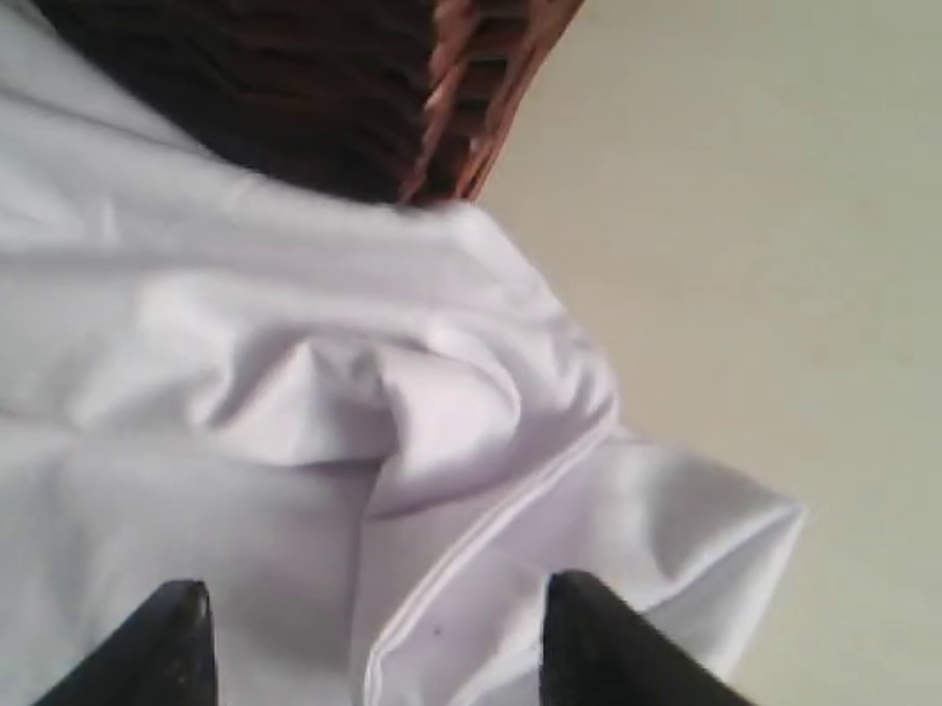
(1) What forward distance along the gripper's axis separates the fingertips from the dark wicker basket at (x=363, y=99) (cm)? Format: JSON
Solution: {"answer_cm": 8.3}
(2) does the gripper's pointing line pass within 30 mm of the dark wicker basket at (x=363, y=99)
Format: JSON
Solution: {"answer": false}
